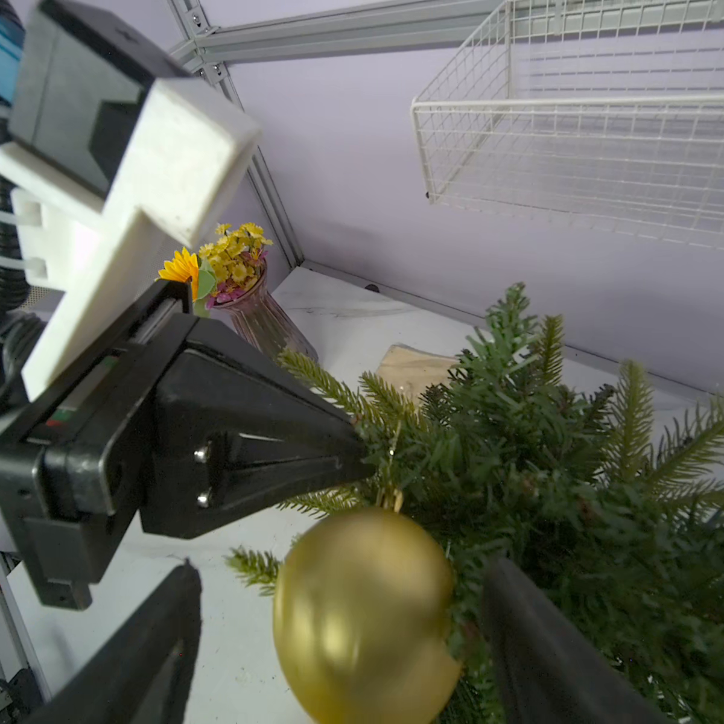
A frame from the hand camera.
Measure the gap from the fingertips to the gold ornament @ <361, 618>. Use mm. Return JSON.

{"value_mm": 14}

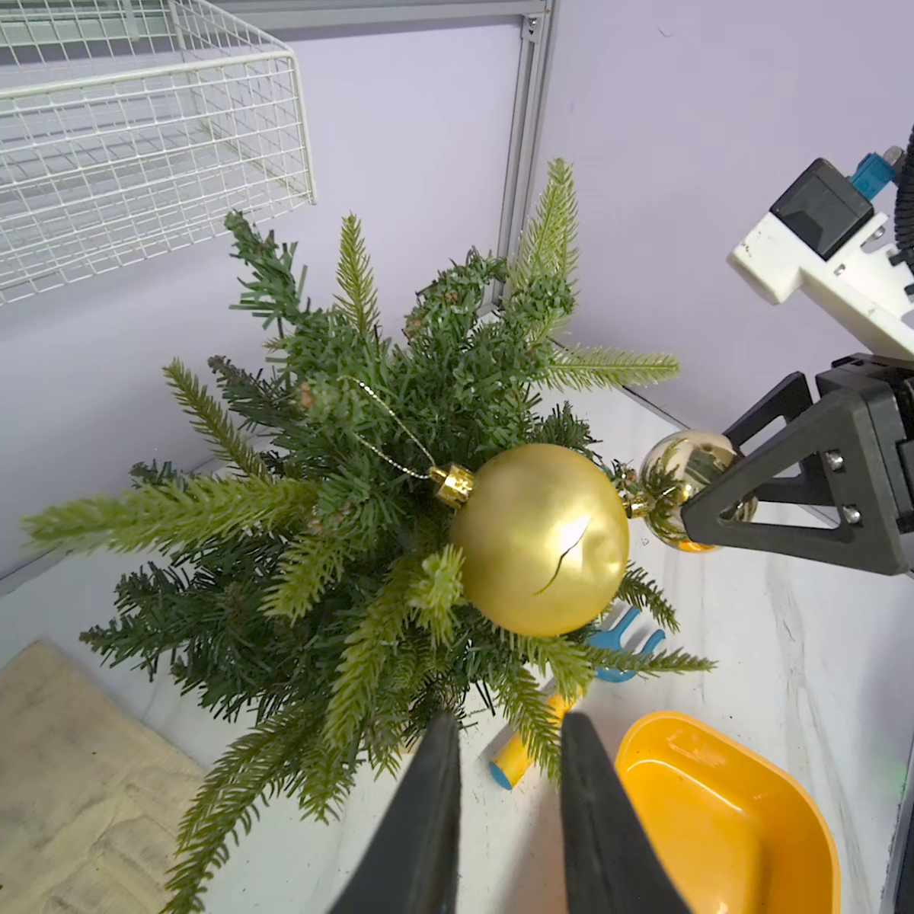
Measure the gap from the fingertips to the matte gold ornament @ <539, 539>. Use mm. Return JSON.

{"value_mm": 57}

